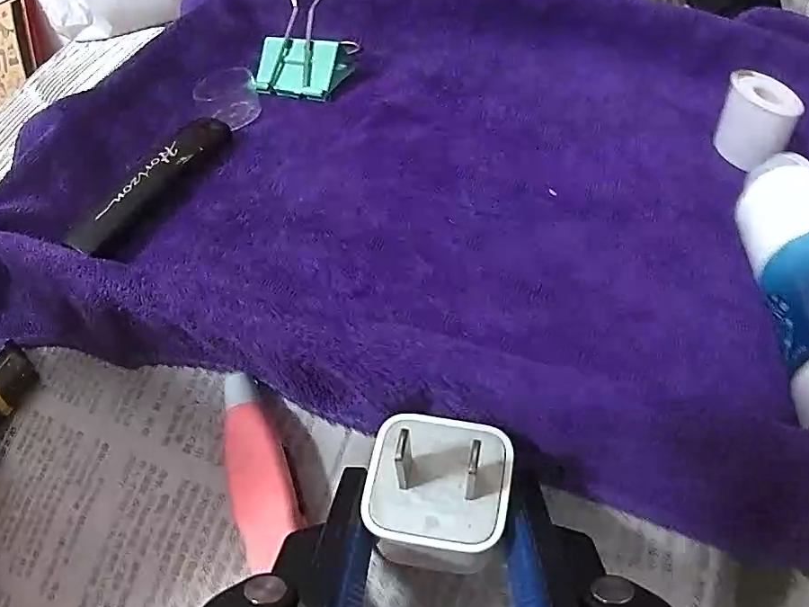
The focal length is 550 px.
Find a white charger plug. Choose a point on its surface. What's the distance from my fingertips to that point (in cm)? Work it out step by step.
Where the fingertips would meet: at (443, 496), depth ≈ 12.9 cm
White charger plug: at (437, 498), depth ≈ 10.2 cm
Ahead = object depth − fingertip depth = 10.2 − 12.9 = -2.7 cm
Right of the fingertips ≈ -0.1 cm
Down from the fingertips ≈ -0.7 cm
Total distance = √(ahead² + right² + down²) = √((-2.7)² + (-0.1)² + (-0.7)²) = 2.8 cm
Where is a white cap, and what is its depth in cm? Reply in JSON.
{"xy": [756, 111], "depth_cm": 16.2}
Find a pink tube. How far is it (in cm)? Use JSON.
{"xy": [261, 461], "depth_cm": 12.4}
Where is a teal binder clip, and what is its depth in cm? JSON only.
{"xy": [300, 62], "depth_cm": 21.2}
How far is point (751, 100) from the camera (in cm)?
16.1
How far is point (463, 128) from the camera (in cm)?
19.9
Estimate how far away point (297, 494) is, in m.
0.130
